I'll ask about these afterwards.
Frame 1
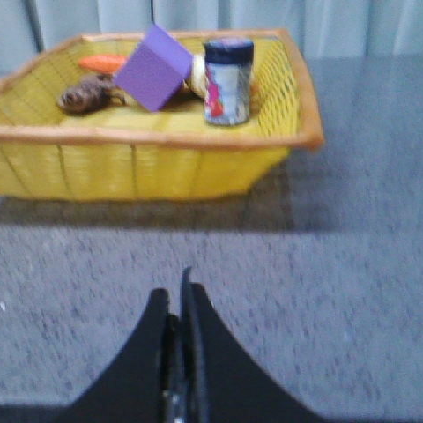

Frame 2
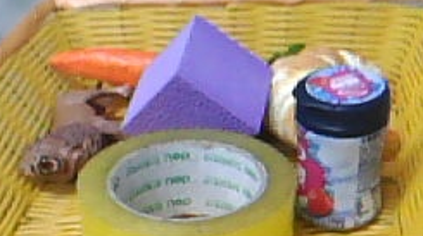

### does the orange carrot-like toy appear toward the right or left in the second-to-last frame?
left

